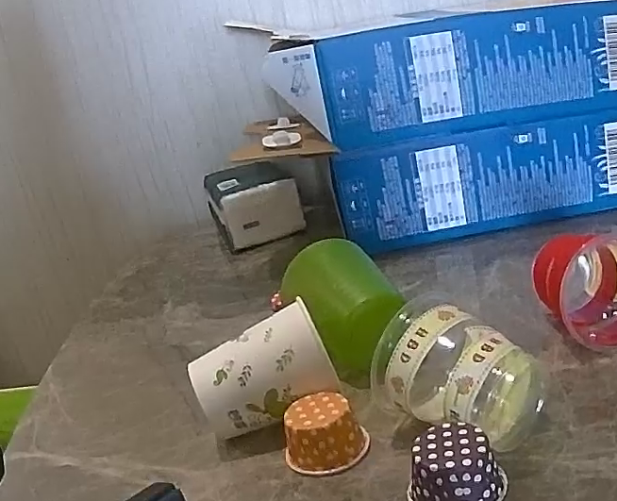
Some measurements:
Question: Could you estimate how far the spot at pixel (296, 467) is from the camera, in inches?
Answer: Roughly 15.0 in.

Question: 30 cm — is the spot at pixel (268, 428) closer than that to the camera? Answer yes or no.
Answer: no

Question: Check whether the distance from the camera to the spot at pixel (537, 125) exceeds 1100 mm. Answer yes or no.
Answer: no

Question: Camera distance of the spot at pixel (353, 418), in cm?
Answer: 38.0 cm, roughly.

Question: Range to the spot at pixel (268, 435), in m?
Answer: Roughly 0.423 m.

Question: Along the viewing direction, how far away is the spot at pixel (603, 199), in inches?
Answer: The camera is 25.1 in from the spot at pixel (603, 199).

